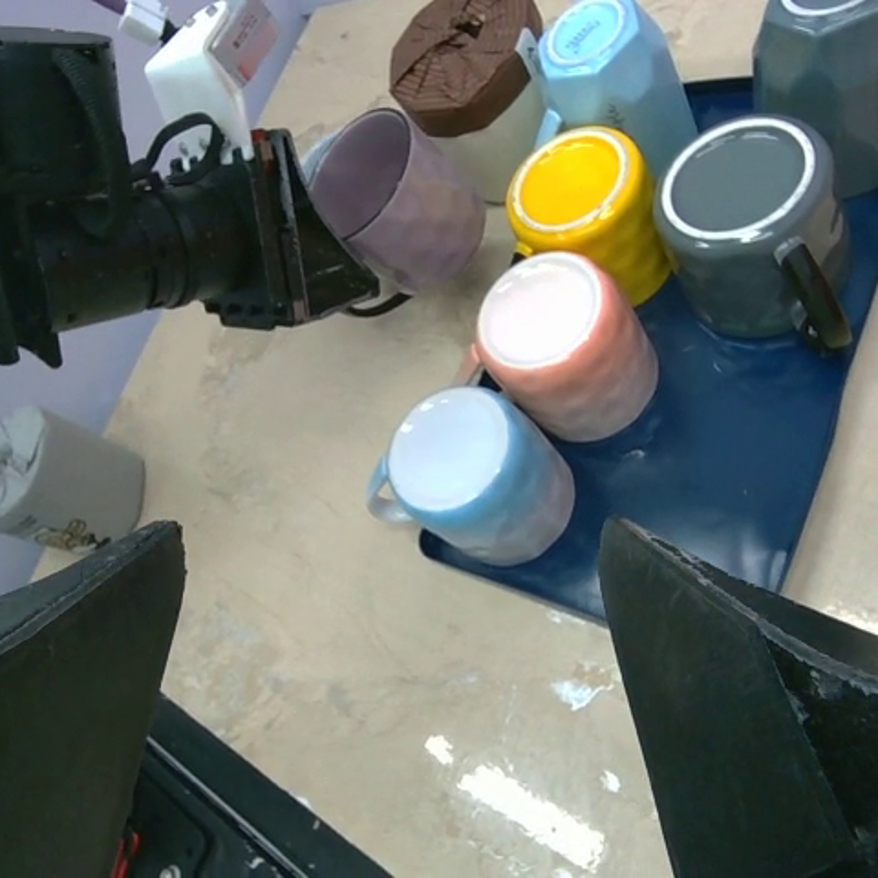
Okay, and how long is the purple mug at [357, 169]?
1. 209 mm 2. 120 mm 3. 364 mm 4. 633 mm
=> 2.
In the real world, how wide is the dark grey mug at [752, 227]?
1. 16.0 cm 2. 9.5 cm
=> 2.
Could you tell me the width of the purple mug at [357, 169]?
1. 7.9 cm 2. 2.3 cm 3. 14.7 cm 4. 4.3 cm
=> 1.
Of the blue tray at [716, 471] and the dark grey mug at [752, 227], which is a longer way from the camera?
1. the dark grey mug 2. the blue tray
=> 2.
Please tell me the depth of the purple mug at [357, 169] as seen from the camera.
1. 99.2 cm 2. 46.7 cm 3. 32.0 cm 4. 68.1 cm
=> 2.
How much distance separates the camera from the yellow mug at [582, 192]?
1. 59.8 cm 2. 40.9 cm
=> 2.
